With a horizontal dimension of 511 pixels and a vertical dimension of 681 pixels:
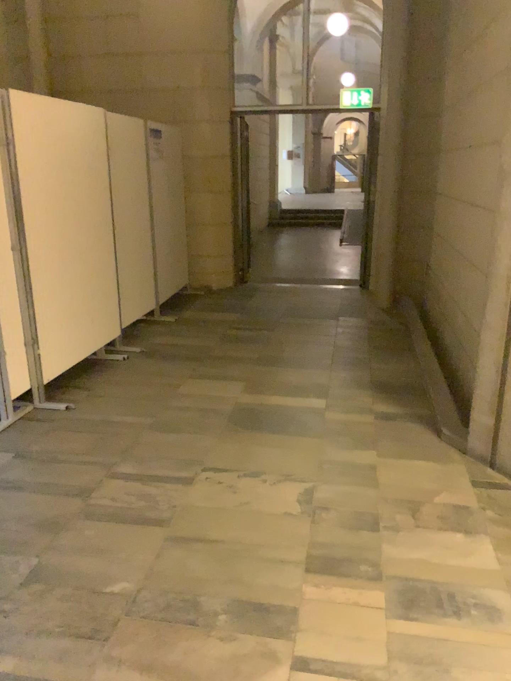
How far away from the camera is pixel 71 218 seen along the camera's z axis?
3.93m

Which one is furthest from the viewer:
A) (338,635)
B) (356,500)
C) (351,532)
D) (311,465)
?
(311,465)

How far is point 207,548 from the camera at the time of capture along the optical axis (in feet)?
7.57

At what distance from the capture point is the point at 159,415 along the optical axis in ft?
11.7

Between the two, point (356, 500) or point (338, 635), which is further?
point (356, 500)

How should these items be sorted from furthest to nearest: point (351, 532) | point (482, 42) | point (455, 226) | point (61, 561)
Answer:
point (455, 226) → point (482, 42) → point (351, 532) → point (61, 561)

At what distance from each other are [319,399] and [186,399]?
89 centimetres

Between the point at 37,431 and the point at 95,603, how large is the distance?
1559 mm

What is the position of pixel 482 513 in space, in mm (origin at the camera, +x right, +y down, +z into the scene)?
(1014, 805, 2520)

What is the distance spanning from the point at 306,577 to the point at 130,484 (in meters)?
1.04

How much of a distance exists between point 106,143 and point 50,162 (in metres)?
0.87

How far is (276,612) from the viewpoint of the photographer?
1971 mm

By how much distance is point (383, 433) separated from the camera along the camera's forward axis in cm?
331

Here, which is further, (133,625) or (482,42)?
(482,42)

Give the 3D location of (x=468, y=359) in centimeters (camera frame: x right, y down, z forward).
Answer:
(141, 17, 373)

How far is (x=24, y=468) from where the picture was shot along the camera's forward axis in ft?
9.64

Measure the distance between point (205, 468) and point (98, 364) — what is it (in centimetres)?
184

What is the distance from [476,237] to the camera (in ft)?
12.8

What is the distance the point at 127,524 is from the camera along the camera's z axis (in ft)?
8.09

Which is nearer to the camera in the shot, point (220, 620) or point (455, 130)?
point (220, 620)

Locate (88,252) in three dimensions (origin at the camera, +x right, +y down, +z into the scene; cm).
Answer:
(-124, -60, 420)

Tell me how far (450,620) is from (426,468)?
104 cm

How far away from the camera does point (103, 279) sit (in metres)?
4.51
